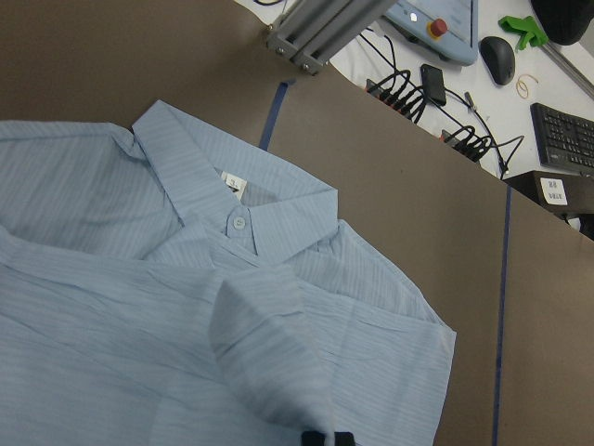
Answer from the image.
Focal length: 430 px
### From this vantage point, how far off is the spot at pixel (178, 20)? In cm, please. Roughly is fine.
It's about 41 cm away.

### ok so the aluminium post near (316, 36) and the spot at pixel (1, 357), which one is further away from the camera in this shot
The aluminium post near (316, 36) is further.

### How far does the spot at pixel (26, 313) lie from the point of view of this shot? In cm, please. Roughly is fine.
Around 30 cm.

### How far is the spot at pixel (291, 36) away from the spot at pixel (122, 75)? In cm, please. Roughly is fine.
Approximately 17 cm.

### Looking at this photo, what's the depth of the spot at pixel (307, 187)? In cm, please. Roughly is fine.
Estimated at 45 cm.

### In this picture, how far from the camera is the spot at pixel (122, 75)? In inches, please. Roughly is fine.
Looks like 15 in.

